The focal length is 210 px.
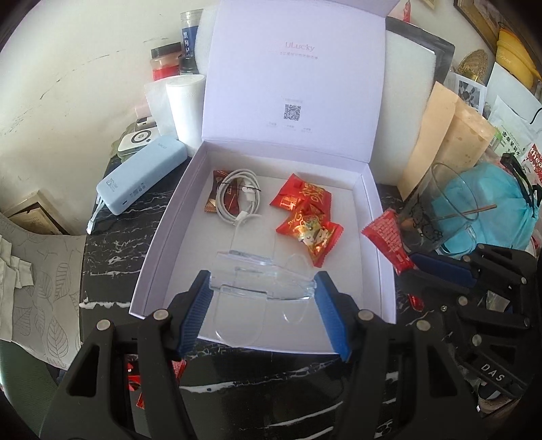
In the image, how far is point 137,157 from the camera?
27.4cm

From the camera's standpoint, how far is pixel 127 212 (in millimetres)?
251

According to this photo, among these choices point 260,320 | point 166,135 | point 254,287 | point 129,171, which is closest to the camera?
point 254,287

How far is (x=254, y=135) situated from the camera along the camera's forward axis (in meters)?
0.24

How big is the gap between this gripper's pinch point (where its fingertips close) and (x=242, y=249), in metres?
0.10

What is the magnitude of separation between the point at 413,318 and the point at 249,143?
30.5 centimetres

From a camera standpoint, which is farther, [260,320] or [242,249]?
[242,249]

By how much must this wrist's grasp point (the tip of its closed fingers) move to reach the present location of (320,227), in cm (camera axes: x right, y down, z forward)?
(6.0, -2.4, 8.4)

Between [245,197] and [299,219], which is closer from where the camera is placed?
[299,219]

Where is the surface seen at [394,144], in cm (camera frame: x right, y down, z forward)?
(19.4, -10.9, 25.3)

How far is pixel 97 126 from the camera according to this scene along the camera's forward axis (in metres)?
0.35

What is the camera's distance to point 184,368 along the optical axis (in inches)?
6.00

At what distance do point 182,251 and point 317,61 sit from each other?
0.908 ft

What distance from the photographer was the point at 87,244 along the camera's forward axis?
217mm

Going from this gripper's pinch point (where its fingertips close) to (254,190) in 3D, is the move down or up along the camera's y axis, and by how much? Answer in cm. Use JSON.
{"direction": "up", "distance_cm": 6.9}

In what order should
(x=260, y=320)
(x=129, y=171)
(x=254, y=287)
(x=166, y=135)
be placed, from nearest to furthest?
1. (x=254, y=287)
2. (x=260, y=320)
3. (x=129, y=171)
4. (x=166, y=135)

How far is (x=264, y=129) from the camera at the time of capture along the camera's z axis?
240 mm

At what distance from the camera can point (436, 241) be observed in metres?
0.19

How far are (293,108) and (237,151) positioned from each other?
9.1 cm

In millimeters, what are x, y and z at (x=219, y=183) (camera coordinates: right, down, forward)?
(-61, -45, 272)

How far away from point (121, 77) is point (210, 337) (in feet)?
1.63

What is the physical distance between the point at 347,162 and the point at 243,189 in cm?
13.9

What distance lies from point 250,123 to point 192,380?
29.3 centimetres

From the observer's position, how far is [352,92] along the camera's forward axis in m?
0.20

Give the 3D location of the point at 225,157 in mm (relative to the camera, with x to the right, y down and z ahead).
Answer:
(-52, -81, 270)

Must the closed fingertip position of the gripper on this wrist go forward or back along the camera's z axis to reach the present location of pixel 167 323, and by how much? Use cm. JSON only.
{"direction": "back", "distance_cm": 6.5}
